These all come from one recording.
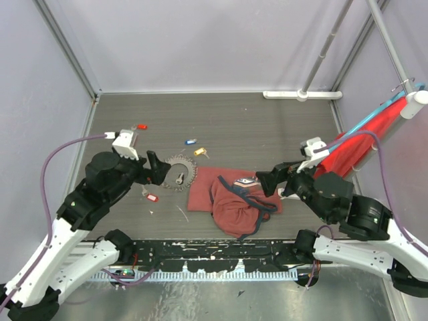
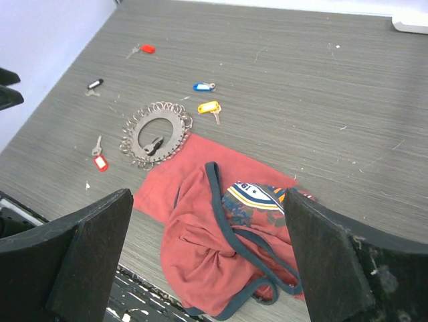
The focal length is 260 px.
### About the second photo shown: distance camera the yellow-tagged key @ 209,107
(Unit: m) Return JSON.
{"answer_m": 0.571}

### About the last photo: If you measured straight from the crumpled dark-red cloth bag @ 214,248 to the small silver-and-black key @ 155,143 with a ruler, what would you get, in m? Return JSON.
{"answer_m": 0.275}

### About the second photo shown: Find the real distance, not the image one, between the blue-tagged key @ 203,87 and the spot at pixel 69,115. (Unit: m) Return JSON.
{"answer_m": 0.368}

